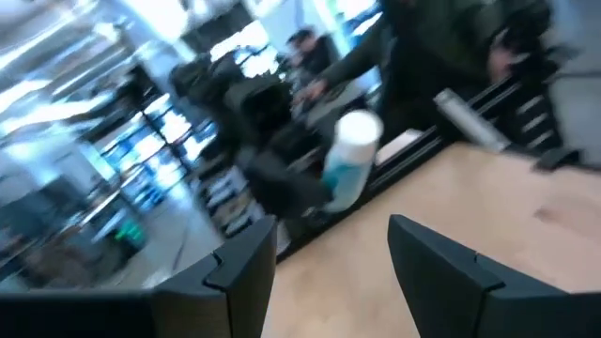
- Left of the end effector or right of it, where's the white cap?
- right
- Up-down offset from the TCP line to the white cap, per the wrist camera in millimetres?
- 24mm up
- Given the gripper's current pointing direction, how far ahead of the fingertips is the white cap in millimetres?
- approximately 64mm
